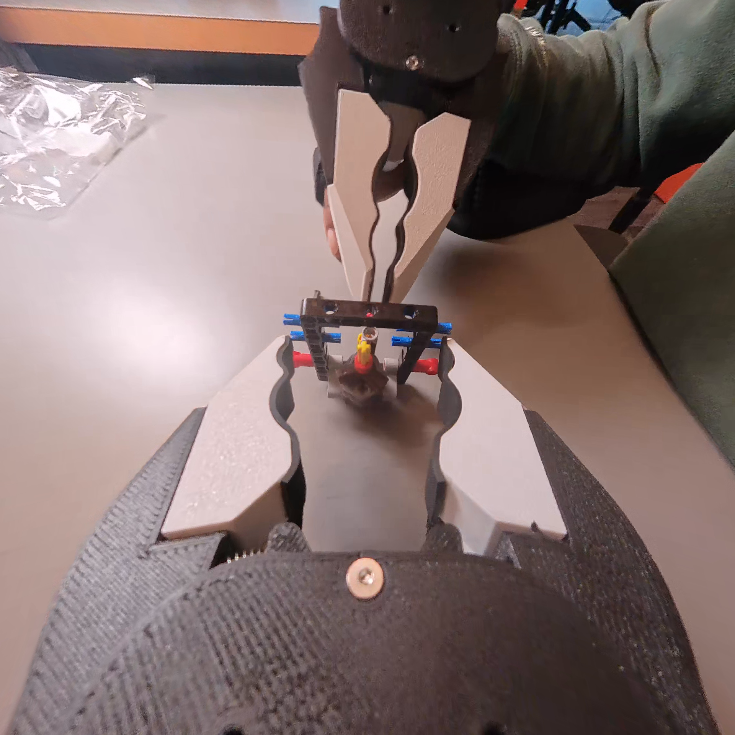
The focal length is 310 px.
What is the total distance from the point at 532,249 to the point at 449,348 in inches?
9.41

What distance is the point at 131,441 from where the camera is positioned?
0.179 m

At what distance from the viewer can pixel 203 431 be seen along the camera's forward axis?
8.3 centimetres

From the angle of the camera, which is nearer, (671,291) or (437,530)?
(437,530)

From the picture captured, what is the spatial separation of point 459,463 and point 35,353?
0.278m

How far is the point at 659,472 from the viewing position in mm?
188

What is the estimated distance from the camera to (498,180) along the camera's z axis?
30.7cm

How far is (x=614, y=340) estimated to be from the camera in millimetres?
241

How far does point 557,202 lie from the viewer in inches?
12.24

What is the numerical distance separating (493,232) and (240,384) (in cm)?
28.6

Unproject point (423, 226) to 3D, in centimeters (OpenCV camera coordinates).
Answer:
(2.8, -7.0, 15.3)

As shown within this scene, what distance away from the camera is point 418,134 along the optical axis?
14.7 centimetres

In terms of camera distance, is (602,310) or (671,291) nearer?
(671,291)

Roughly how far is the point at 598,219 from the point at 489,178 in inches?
68.79

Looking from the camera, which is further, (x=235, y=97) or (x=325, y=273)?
(x=235, y=97)

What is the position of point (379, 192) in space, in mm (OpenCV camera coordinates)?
(8, -118, 208)

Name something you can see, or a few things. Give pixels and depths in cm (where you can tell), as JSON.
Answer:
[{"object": "grey desk", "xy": [179, 278], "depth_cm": 24.8}, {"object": "red side pins", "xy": [425, 364]}, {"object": "crumpled clear plastic bag", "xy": [51, 131]}]

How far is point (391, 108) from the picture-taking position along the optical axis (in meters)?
0.161
